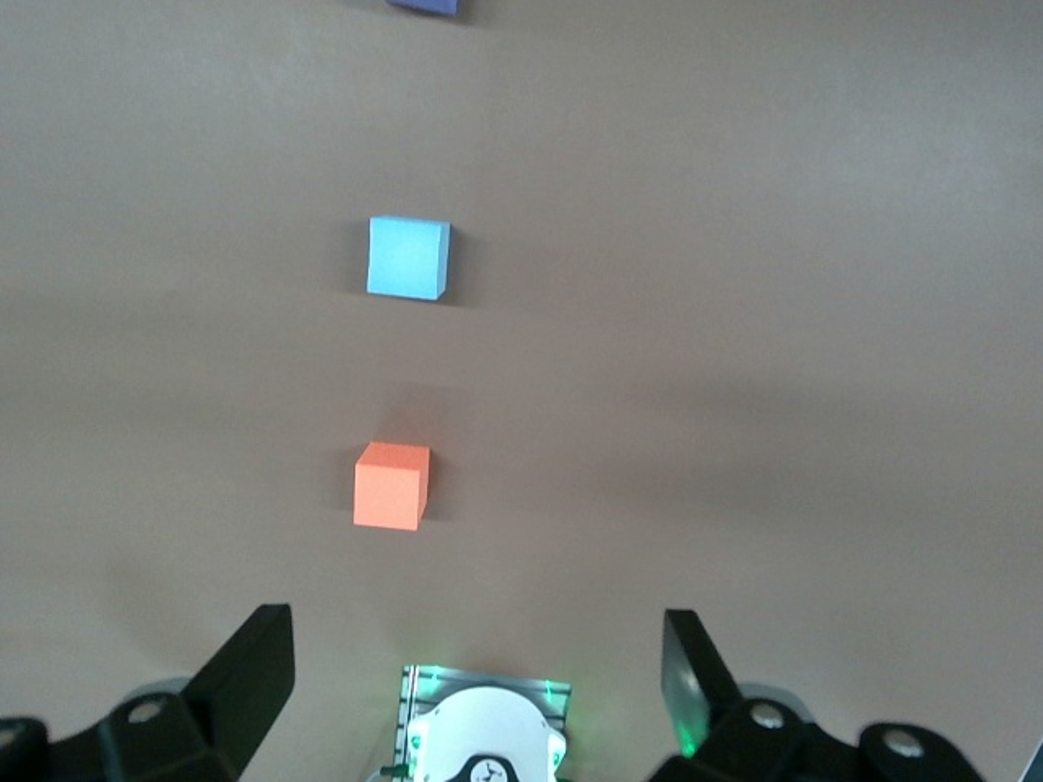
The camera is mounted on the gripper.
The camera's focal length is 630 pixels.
**Check whether the orange block measures more than 16 centimeters from side to side.**
nope

**Please tell me the depth of the small light sky-blue matte cube at column 408, row 245 as seen from the camera. Reply in plain English.**
In camera coordinates, the small light sky-blue matte cube at column 408, row 245 has a depth of 52.1 centimeters.

